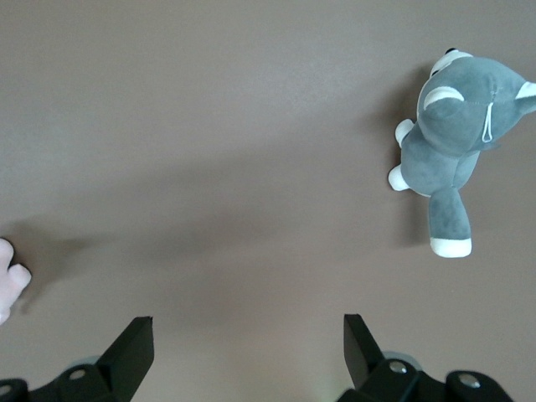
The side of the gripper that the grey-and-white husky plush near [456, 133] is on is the right.
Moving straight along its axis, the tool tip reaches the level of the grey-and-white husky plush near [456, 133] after 9.0in.
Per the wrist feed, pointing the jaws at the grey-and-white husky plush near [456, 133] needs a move up.
